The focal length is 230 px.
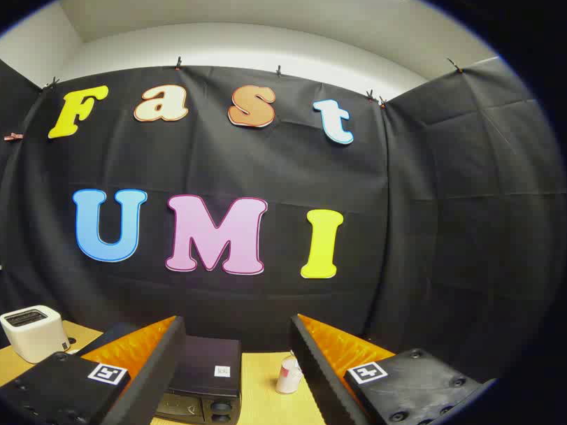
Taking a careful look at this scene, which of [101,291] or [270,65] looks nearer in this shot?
[101,291]

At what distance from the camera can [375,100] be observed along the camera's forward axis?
1.168m

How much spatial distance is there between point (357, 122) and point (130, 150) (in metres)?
1.070

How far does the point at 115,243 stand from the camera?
2.156 feet

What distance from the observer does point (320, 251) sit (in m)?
0.879

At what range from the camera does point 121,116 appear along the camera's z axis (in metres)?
0.720

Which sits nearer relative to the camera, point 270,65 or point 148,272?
point 148,272

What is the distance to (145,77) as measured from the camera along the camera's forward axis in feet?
2.553

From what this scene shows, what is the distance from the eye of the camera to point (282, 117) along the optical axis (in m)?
0.934

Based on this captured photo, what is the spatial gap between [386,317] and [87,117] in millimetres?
1767

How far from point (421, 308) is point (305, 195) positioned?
780 millimetres

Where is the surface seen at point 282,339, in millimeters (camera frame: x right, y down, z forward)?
(19, 572, 782)

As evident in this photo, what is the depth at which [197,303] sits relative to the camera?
0.714 metres

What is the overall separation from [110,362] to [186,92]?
1.087m

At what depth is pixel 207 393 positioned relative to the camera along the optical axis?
23.7cm

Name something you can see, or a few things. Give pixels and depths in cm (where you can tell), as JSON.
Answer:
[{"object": "small pale bottle", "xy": [288, 375], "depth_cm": 41.4}, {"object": "dark toaster oven", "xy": [206, 380], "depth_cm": 27.5}, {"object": "black cloth wall", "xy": [412, 230], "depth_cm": 93.9}, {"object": "white slot toaster", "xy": [32, 333]}, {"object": "light wooden table", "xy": [259, 412]}]

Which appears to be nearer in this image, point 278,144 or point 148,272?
point 148,272

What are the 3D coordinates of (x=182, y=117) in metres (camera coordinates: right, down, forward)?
(-0.389, -0.457, 0.800)
